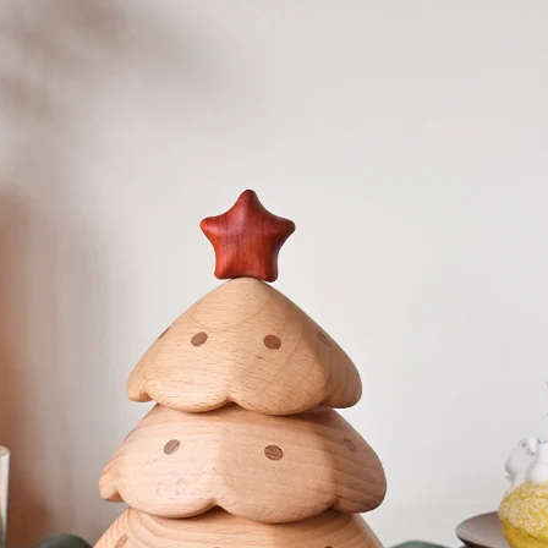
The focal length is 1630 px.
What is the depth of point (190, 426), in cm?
70.2
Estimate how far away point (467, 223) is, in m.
0.91
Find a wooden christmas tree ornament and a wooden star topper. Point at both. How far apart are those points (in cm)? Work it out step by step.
Wooden christmas tree ornament: pixel (242, 476), depth ≈ 68.4 cm
Wooden star topper: pixel (247, 239), depth ≈ 73.6 cm
Gap in the image plane ≈ 10.4 cm
Depth gap = 73.6 - 68.4 = 5.2 cm
Distance = sqrt(gap in the image plane^2 + depth gap^2) = sqrt(10.4^2 + 5.2^2) = 11.6 cm
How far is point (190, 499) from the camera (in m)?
0.69
